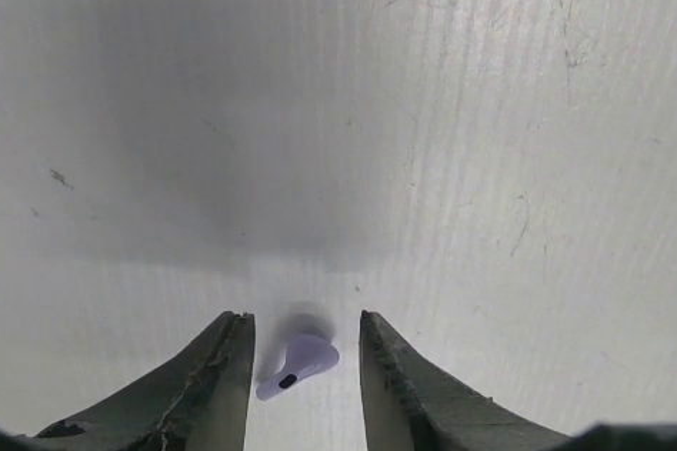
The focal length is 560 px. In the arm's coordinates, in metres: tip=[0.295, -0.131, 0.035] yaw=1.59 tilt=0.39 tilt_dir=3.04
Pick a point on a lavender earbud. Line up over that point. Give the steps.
Lavender earbud: pixel (296, 363)
Where the gripper would land: (301, 283)
Error right in the picture ≈ -0.001 m
Error up in the picture ≈ -0.020 m
Picture right, in the arm's axes = (cos(yaw), sin(yaw)) = (cos(1.59), sin(1.59)) = (-0.019, 1.000)
Picture up, in the arm's axes = (-sin(yaw), cos(yaw)) = (-1.000, -0.019)
Move = error right · picture right + error up · picture up = -0.001 · (-0.019, 1.000) + (-0.020) · (-1.000, -0.019) = (0.020, -0.001) m
New position = tip + move = (0.295, -0.131) + (0.020, -0.001) = (0.315, -0.132) m
Length of the move = √(0.020² + (-0.001)²) = 0.02002 m
Lined up before moving (within 0.02 m)? 0.02002 ≥ 0.02, so no
